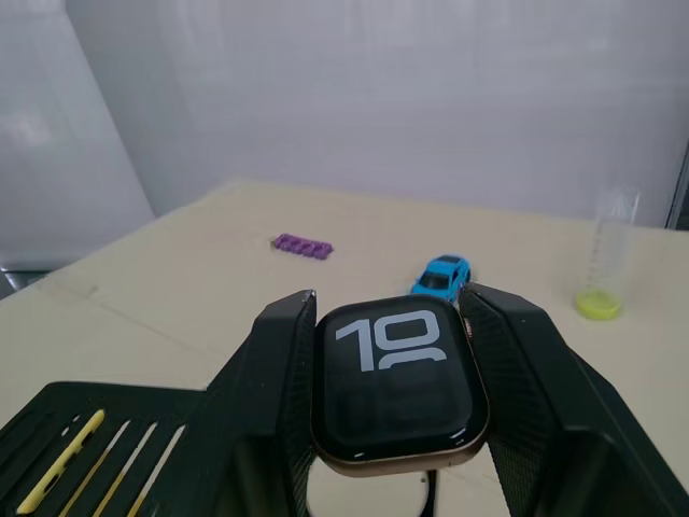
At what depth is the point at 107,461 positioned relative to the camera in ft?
0.406

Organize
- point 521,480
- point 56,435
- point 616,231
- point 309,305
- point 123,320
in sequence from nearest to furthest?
point 521,480 → point 309,305 → point 56,435 → point 616,231 → point 123,320

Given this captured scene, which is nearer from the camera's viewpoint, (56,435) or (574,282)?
(56,435)

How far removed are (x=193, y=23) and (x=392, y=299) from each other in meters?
1.033

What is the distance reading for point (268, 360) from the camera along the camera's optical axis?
0.068 meters

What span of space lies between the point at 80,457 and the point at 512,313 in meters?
0.131

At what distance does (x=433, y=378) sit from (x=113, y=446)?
10.5 cm

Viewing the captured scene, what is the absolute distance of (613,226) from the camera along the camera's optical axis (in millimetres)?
351

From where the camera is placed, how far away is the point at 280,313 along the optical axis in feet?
0.265

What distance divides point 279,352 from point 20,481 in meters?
0.110

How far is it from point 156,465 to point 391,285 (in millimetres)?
366

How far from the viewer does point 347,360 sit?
88 mm

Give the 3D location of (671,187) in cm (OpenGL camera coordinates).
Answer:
(50.1, 10.9, -64.4)

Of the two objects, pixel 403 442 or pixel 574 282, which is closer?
pixel 403 442

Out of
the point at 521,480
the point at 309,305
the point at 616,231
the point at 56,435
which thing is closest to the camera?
the point at 521,480

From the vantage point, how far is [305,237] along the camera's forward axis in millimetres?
601

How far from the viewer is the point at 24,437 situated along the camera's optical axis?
0.135 metres

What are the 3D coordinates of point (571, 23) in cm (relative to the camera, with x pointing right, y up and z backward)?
(32.8, 34.3, -60.7)

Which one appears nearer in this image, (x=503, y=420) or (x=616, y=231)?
(x=503, y=420)

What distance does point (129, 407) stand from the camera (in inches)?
5.46

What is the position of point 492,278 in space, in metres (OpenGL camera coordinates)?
(0.158, -0.021, -0.455)

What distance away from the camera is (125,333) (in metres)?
0.459

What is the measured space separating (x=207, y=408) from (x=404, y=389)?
3.7 cm
